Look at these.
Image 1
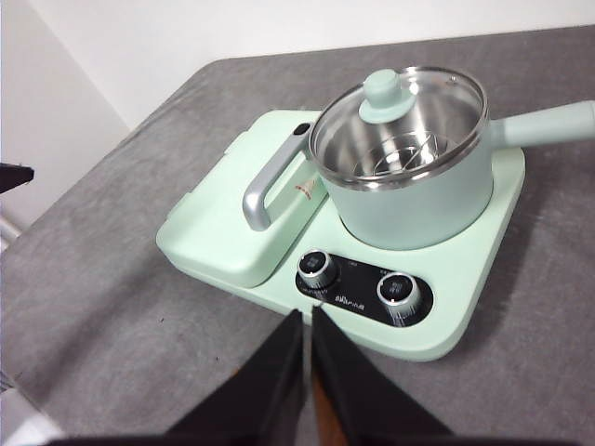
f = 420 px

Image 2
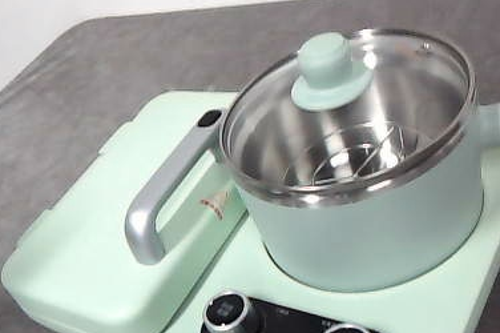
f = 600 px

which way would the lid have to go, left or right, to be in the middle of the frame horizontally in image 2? Left.
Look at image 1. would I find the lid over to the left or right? Right.
